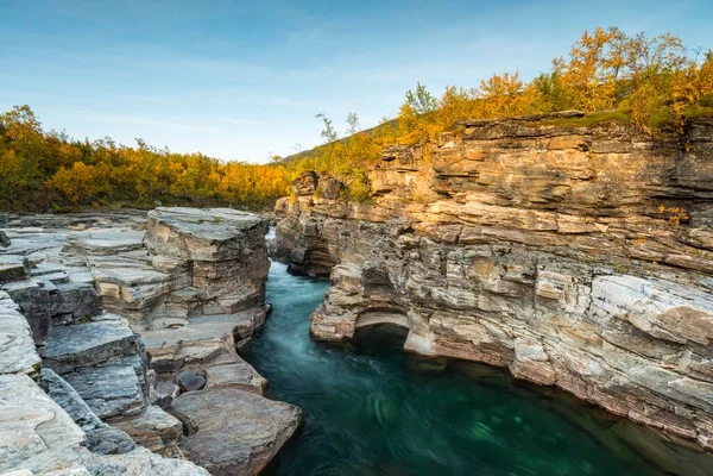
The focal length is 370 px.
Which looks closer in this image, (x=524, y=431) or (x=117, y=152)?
(x=524, y=431)

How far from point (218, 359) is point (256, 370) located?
6.48ft

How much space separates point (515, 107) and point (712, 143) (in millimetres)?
10012

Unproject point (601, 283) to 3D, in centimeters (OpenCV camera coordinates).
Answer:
(1041, 194, 1552)

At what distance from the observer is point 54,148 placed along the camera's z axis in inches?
2122

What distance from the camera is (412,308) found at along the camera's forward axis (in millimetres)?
21859

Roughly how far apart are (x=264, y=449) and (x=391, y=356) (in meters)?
9.78

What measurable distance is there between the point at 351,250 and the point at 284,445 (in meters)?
17.5

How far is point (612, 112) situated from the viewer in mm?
17344

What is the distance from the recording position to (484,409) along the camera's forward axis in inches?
647

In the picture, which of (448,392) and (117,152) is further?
(117,152)

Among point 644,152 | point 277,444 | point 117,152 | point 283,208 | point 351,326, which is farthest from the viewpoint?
point 117,152

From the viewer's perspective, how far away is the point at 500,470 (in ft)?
43.8

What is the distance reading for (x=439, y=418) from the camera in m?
16.1

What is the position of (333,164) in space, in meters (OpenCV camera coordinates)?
(-2.42, -7.63, 38.22)

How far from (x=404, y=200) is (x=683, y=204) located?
48.1ft

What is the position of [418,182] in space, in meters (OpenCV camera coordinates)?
(4.21, -3.73, 24.69)

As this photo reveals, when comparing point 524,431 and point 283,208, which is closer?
point 524,431

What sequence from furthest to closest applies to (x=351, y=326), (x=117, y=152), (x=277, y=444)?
1. (x=117, y=152)
2. (x=351, y=326)
3. (x=277, y=444)

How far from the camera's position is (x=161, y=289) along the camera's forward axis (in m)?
20.3

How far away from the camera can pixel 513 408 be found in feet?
53.6

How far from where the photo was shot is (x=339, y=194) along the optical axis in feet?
106

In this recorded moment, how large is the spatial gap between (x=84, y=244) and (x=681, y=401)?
2980 centimetres
